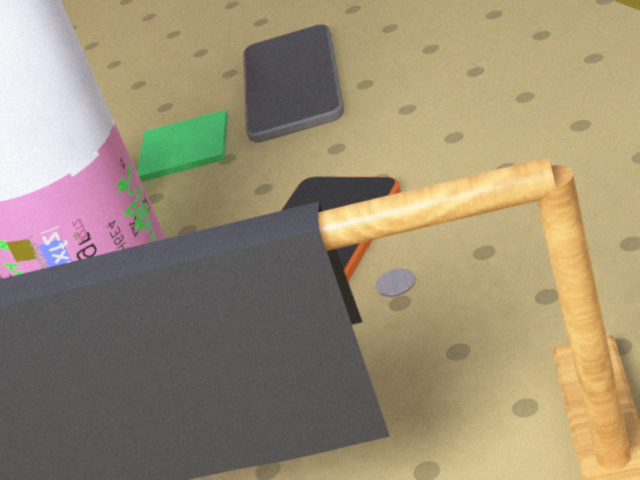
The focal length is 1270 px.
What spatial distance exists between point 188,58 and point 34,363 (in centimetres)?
55.7

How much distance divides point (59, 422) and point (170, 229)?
0.315 m

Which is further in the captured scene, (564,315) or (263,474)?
(263,474)

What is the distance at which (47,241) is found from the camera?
593 mm

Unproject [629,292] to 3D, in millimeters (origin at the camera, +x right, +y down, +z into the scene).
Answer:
(157, 27, 644)

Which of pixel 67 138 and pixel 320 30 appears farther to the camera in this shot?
pixel 320 30

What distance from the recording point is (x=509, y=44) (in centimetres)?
88.7

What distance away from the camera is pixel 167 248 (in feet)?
1.572

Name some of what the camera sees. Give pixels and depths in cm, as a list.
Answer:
- tile [183, 145]: 89.3 cm
- phone [291, 84]: 91.4 cm

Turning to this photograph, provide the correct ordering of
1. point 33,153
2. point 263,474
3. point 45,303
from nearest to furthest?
1. point 45,303
2. point 33,153
3. point 263,474

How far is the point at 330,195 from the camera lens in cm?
78.1

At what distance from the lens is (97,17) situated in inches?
45.07

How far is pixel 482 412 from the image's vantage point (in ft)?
1.985

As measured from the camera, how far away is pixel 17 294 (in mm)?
485

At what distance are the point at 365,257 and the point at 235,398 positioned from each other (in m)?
0.240

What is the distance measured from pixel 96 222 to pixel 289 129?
29.2 centimetres

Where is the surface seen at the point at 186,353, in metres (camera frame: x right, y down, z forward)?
(-0.052, 0.044, 0.495)

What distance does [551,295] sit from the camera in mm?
659
